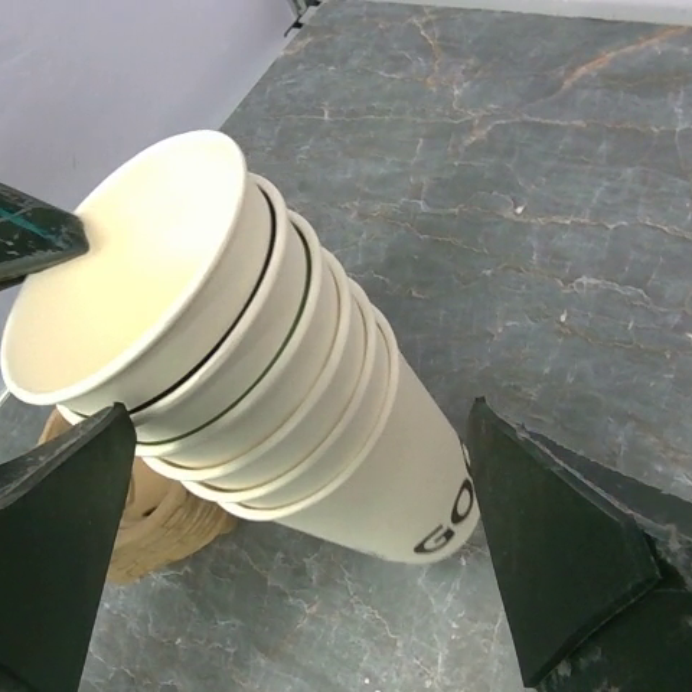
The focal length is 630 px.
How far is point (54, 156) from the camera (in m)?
0.554
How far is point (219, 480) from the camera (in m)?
0.178
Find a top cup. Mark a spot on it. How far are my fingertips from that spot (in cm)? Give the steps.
Where the fingertips would meet: at (298, 418), depth ≈ 15.0 cm
Top cup: at (123, 316), depth ≈ 18.4 cm
Forward = object depth - fingertip depth = 18.4 - 15.0 = 3.4 cm
Right of the fingertips ≈ -5.2 cm
Down from the fingertips ≈ -2.6 cm
Straight-line distance = sqrt(forward^2 + right^2 + down^2) = sqrt(3.4^2 + (-5.2)^2 + (-2.6)^2) = 6.7 cm
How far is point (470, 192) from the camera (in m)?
0.395
